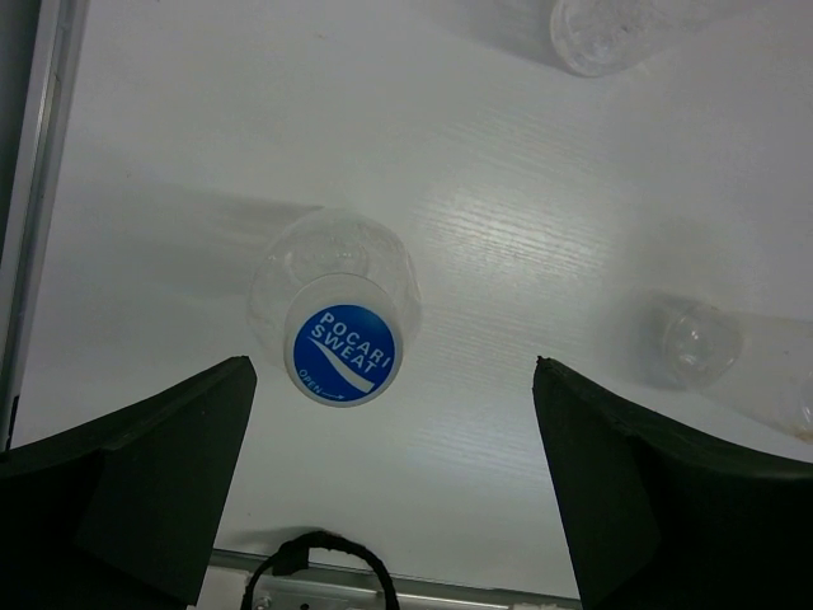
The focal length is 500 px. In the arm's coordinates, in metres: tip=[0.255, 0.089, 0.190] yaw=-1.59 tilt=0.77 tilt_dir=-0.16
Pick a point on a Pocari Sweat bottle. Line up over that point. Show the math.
Pocari Sweat bottle: at (342, 342)
Spot straight below the gripper: (388, 367)
Error right in the image ≈ -0.014 m
Error up in the image ≈ 0.013 m
Image right, in the arm's axes = (cos(yaw), sin(yaw)) = (cos(-1.59), sin(-1.59)) = (-0.019, -1.000)
Image up, in the arm's axes = (-sin(yaw), cos(yaw)) = (1.000, -0.019)
Move = error right × image right + error up × image up = -0.014 × (-0.019, -1.000) + 0.013 × (1.000, -0.019) = (0.013, 0.014) m
Target = tip + move = (0.255, 0.089) + (0.013, 0.014) = (0.268, 0.103) m
Distance to move = √(0.013² + 0.014²) = 0.019 m
Lined up before the move (within 0.02 m)? 0.019 < 0.02, so yes
